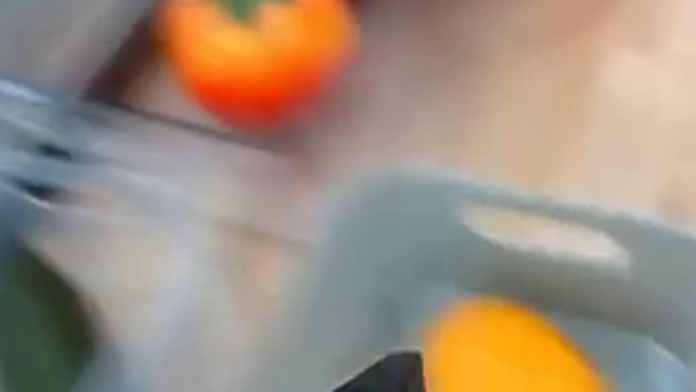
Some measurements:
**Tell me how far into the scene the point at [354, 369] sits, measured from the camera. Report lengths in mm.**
Maybe 332 mm.

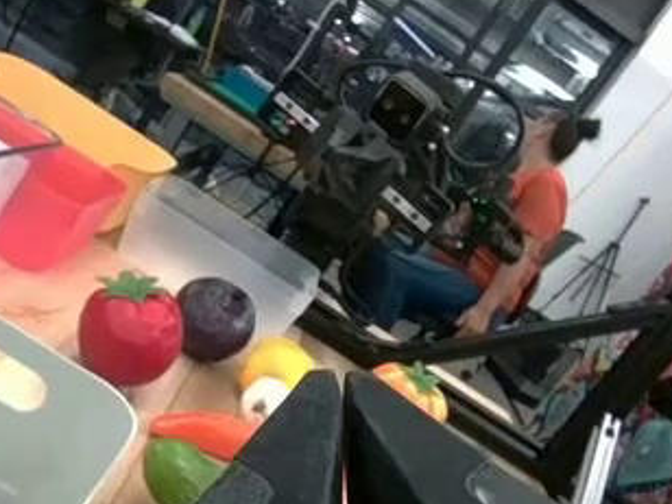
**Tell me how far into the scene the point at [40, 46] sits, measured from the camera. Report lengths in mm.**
Maybe 4147 mm.

